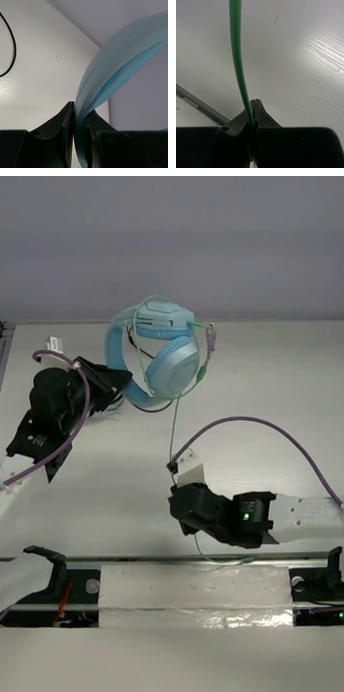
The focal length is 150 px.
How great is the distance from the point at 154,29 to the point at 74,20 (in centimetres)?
64.1

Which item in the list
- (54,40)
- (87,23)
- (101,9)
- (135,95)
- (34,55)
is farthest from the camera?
(135,95)

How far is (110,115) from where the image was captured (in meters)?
0.886

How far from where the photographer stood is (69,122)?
10.0 centimetres

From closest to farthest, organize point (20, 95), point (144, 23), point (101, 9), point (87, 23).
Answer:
point (144, 23) → point (20, 95) → point (101, 9) → point (87, 23)

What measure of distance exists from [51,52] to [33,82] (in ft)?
0.464

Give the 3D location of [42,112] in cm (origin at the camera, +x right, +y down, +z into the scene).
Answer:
(-12.4, 8.6, 45.2)

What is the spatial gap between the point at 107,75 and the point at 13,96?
13.53 inches

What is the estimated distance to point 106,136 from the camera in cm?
3.3

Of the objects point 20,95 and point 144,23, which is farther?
point 20,95

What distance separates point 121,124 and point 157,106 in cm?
21.6

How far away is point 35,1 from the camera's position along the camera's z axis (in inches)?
19.45

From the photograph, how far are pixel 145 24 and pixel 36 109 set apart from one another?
39.8 cm

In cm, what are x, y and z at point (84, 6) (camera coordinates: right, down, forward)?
(0.1, -30.3, 59.2)

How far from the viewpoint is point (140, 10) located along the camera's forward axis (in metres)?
0.617

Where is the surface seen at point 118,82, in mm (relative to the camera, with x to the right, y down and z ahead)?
(25, -1, 112)

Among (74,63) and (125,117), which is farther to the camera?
(125,117)

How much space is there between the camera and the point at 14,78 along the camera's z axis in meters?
0.386

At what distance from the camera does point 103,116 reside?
79.7 centimetres

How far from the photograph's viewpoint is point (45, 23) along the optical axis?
0.521 metres

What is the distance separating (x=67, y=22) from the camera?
0.642 meters

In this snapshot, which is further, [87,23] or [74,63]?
[87,23]

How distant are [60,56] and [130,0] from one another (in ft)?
1.102
